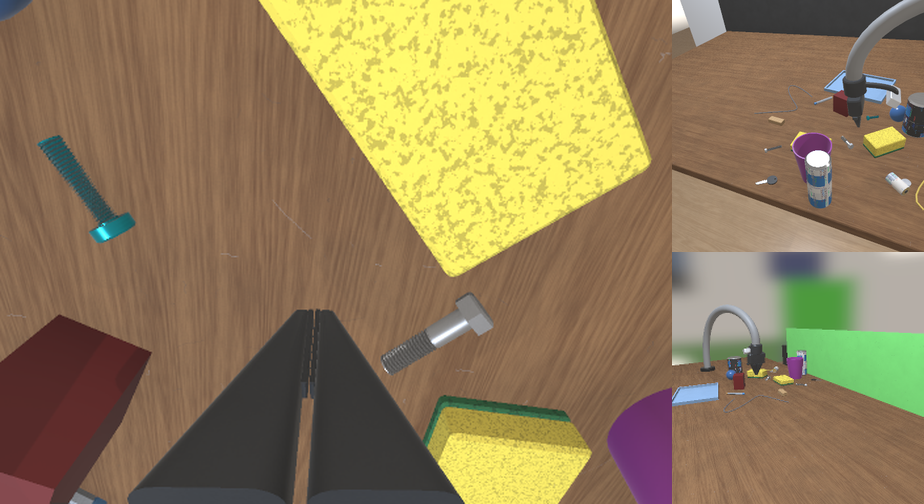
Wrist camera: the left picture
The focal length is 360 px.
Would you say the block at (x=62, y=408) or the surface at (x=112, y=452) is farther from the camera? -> the surface at (x=112, y=452)
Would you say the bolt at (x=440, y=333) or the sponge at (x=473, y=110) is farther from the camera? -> the bolt
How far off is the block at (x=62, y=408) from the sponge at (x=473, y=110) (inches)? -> around 6.7 in
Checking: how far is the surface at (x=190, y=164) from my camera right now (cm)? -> around 13.3 cm
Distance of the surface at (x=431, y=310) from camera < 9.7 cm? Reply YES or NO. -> NO
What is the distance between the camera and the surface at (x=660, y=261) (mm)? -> around 145 mm
